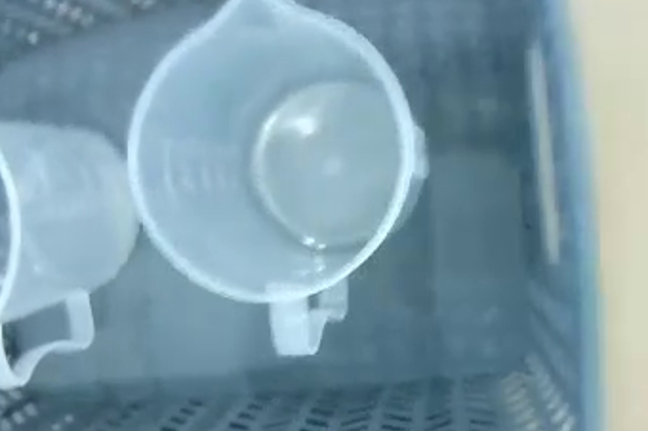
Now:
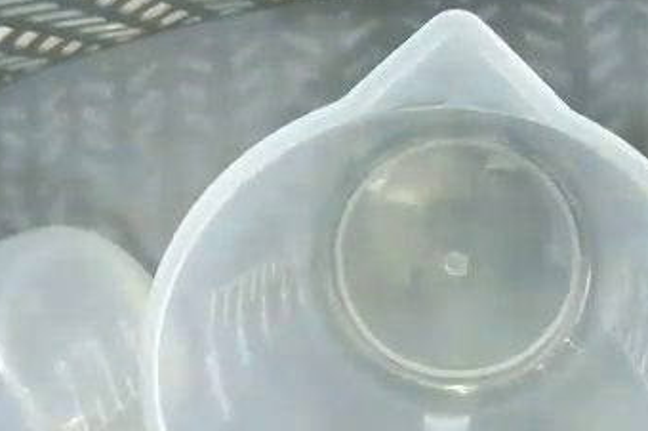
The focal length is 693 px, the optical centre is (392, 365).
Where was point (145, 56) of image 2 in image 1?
[134, 28]
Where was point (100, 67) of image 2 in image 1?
[105, 36]
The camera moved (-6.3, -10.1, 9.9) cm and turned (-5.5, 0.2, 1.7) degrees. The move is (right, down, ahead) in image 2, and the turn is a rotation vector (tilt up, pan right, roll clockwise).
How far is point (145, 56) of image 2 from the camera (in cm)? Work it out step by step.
Match in image 1: (134, 28)
Lens distortion: too large to triangulate
Depth by eye ≈ 19.2 cm
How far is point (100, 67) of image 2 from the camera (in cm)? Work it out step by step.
Match in image 1: (105, 36)
Lens distortion: too large to triangulate
Depth by eye ≈ 19.5 cm
